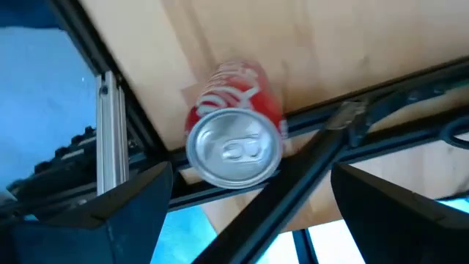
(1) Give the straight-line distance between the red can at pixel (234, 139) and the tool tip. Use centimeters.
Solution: 3.6 cm
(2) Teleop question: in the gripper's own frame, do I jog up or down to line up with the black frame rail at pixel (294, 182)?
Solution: down
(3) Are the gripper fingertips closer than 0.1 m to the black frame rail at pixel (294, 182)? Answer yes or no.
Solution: yes
